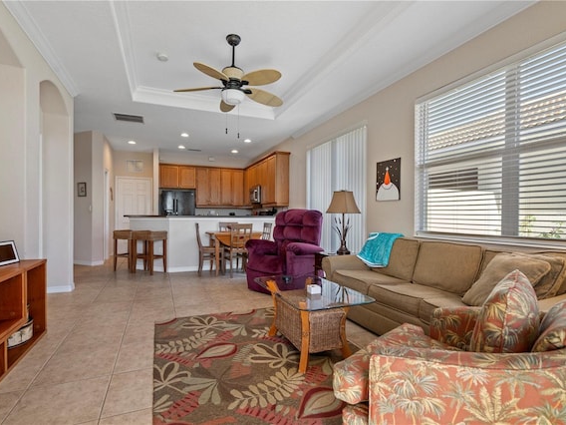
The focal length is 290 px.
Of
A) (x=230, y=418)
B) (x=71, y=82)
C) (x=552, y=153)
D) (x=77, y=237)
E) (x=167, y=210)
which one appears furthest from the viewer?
(x=167, y=210)

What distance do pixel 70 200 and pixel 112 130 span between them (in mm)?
2291

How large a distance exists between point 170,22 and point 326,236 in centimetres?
372

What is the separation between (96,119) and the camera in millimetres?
4971

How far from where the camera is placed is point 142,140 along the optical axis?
21.1ft

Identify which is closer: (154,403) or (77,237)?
(154,403)

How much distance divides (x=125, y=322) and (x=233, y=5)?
124 inches

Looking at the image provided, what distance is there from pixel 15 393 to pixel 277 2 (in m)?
3.42

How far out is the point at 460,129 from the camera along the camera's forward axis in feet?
9.50

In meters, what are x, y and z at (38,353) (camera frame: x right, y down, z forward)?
(-1.92, 1.11, 2.21)

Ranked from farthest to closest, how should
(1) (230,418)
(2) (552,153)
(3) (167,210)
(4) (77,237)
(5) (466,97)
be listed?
1. (3) (167,210)
2. (4) (77,237)
3. (5) (466,97)
4. (2) (552,153)
5. (1) (230,418)

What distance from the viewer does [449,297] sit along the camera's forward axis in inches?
91.3

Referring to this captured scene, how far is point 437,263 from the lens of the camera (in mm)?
2677

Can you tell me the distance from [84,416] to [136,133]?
5.47m

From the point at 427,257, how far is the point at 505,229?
0.64m

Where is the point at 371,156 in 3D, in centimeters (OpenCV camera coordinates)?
(117, -75, 392)

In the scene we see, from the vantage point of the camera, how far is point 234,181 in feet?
27.4

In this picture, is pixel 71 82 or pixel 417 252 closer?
pixel 417 252

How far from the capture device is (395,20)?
8.23ft

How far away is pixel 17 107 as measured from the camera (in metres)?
2.58

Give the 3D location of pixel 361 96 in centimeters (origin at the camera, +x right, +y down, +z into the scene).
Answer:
(106, -158, 400)

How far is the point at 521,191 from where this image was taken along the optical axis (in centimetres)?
241
